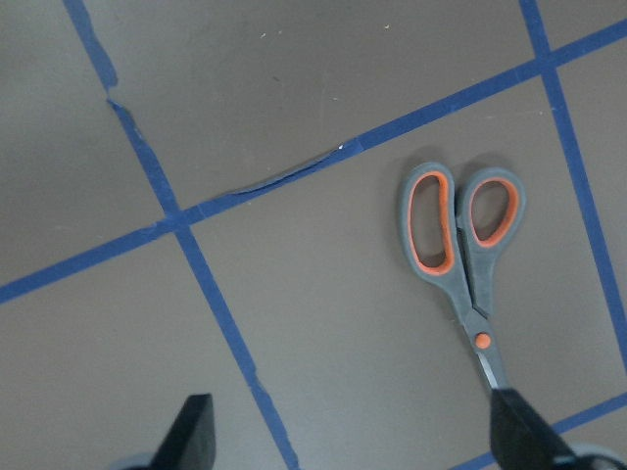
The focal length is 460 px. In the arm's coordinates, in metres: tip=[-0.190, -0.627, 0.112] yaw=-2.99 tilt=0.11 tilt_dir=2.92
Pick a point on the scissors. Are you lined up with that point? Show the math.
Scissors: at (464, 274)
Spot straight below the gripper: (315, 299)
Gap right in the picture: about 0.093 m
Gap up in the picture: about 0.014 m
Picture right, in the arm's axes = (cos(yaw), sin(yaw)) = (cos(-2.99), sin(-2.99)) = (-0.989, -0.151)
Picture up, in the arm's axes = (-sin(yaw), cos(yaw)) = (0.151, -0.989)
Move = gap right * picture right + gap up * picture up = 0.093 * (-0.989, -0.151) + 0.014 * (0.151, -0.989) = (-0.090, -0.028) m
Target = tip + move = (-0.190, -0.627) + (-0.090, -0.028) = (-0.280, -0.655) m
Length of the move = sqrt((-0.090)^2 + (-0.028)^2) = 0.094 m
Lined up (within 0.02 m)? 0.094 >= 0.02, so no
